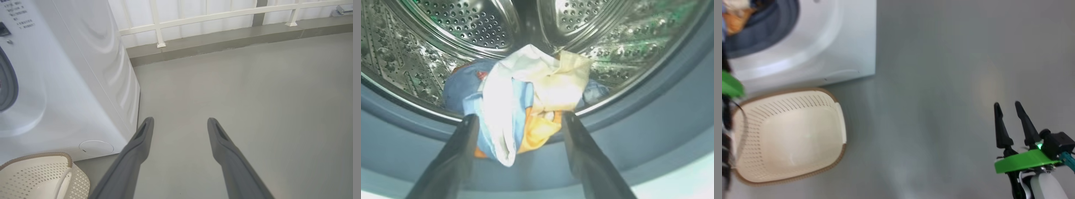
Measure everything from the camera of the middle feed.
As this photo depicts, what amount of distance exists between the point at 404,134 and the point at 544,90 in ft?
0.40

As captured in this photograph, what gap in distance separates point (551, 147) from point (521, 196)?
48 mm

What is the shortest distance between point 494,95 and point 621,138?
105 mm

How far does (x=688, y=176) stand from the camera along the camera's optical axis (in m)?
0.14

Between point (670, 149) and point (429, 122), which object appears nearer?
point (670, 149)

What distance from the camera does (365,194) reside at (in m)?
0.14

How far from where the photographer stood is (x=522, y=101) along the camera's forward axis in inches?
6.62

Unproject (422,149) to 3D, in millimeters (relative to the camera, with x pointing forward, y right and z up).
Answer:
(172, -95, -41)

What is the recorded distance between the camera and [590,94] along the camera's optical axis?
0.21 metres

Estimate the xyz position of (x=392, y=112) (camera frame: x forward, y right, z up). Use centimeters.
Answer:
(17.4, -12.4, -1.1)

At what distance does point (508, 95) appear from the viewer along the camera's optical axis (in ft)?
0.55

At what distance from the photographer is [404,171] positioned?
15.2 cm

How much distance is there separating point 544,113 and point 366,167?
5.33 inches

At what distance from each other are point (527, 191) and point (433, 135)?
96 mm

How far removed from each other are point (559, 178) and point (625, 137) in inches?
2.37

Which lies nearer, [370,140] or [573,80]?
[370,140]

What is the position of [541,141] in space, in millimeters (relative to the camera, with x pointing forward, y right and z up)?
(187, 3, -36)

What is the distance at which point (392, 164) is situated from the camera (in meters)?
0.15

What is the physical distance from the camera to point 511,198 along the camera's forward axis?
0.17m

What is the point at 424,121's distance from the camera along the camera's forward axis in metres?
0.19
